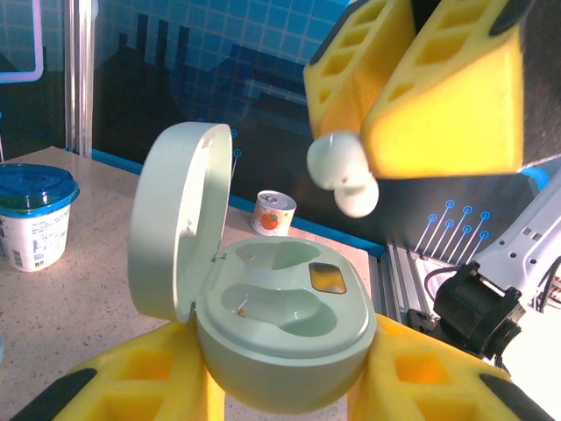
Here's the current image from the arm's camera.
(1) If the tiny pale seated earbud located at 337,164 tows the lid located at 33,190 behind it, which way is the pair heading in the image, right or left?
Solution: Right
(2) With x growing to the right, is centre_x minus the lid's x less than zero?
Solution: No
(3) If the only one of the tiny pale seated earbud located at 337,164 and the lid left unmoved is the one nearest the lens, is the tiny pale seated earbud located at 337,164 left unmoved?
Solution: Yes
